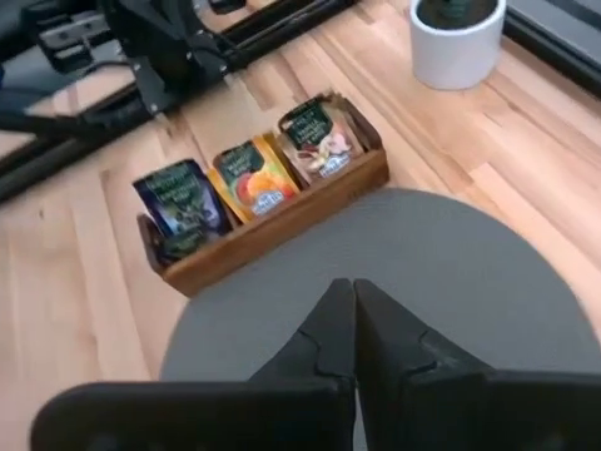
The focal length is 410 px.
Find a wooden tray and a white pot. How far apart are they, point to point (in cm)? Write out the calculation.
Wooden tray: pixel (257, 237), depth ≈ 39.7 cm
White pot: pixel (455, 54), depth ≈ 42.3 cm
Offset in the image plane ≈ 27.9 cm
Depth offset = 42.3 - 39.7 = 2.6 cm
Straight-line distance = √(offset in the image plane² + depth offset²) = √(27.9² + 2.6²) = 28.0 cm
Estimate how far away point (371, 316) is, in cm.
8.1
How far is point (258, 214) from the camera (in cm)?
39.3
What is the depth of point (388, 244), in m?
0.391
